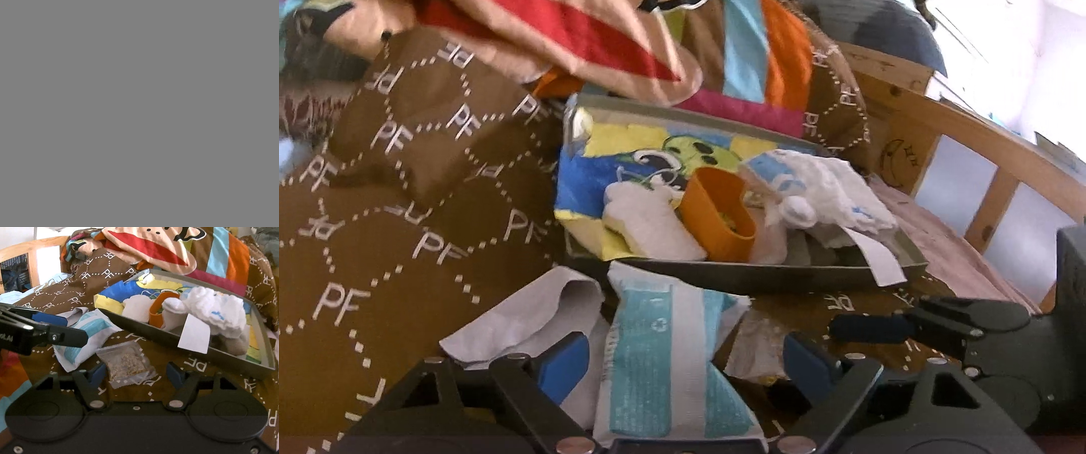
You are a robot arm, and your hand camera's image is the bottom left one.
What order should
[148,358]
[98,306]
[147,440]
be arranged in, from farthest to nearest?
[98,306], [148,358], [147,440]

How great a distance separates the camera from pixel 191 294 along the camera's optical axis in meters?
0.191

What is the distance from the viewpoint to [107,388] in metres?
0.155

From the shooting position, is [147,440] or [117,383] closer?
[147,440]

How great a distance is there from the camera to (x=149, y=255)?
0.372 meters

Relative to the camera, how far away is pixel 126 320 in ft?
0.729

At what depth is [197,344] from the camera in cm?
13.1

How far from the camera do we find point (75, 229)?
50.52 inches

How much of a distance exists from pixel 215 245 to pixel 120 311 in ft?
1.220

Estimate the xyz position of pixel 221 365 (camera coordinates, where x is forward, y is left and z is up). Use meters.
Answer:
(0.176, -0.126, -0.040)

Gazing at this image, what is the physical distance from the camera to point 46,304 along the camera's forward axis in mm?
291

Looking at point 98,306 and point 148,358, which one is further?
point 98,306

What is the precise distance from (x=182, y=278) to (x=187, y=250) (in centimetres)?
9.7

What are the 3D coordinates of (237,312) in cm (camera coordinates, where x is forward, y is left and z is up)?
(16.6, -15.2, 4.1)

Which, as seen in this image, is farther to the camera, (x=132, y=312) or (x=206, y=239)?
(x=206, y=239)

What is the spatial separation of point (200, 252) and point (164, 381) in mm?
387

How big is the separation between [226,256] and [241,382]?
355 millimetres

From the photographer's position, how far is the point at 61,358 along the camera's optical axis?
0.162 metres

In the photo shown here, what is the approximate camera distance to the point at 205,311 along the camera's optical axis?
0.544 ft

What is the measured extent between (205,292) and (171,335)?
0.088 m

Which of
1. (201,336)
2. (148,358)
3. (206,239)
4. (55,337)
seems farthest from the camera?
(206,239)

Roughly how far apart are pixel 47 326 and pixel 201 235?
500mm

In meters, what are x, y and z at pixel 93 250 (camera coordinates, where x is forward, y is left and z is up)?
(0.408, 0.173, 0.338)
